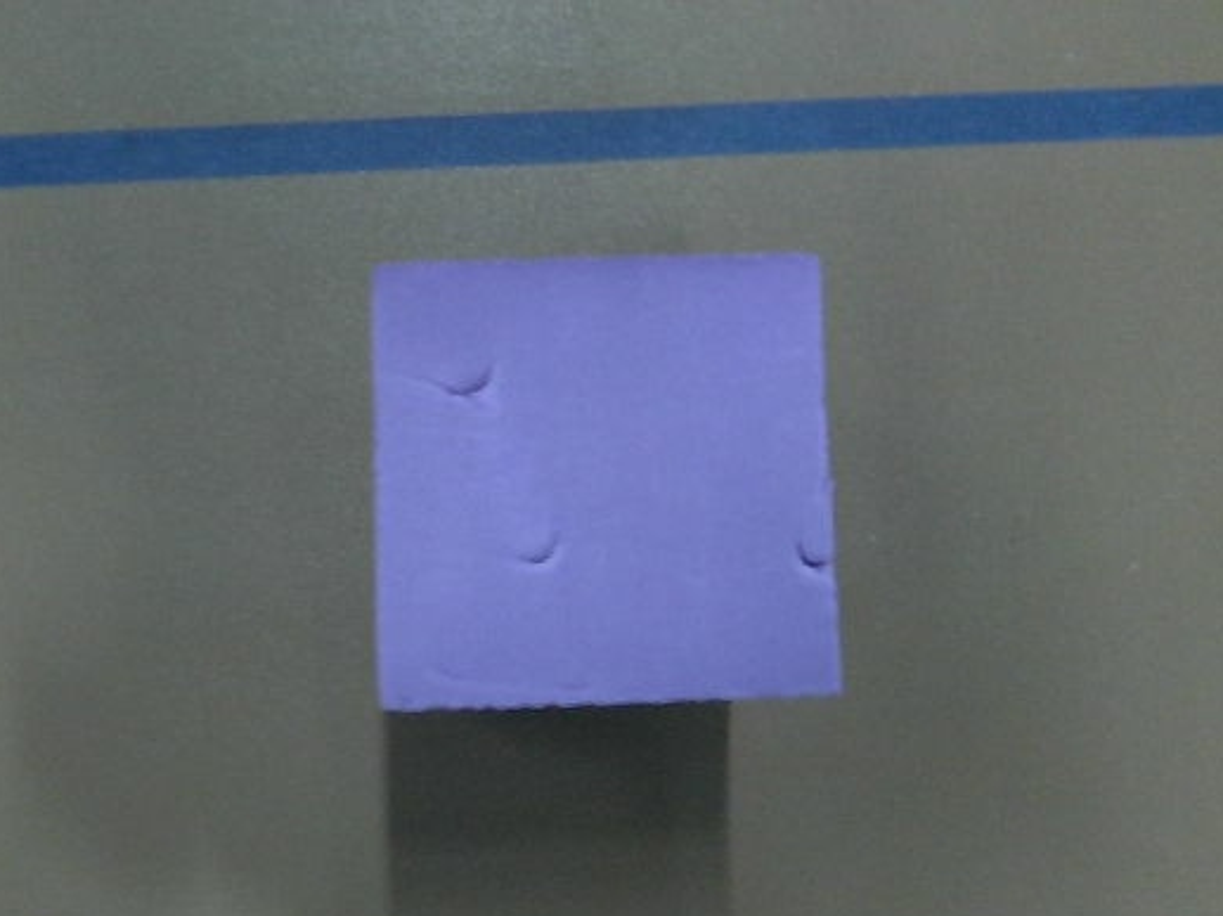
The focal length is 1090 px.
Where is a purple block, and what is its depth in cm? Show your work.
Position in the image: (606, 531)
Endpoints: (376, 487), (828, 475)
Span in the image = sqrt((828 - 376)^2 + (487 - 475)^2) = 452 px
Physical span: about 6.0 cm
Distance from the camera = focal length * physical span / span in the image = 1090 * 6.0 / 452 = 14.5 cm
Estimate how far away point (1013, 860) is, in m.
0.203
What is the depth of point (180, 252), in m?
0.207
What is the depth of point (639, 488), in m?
0.144
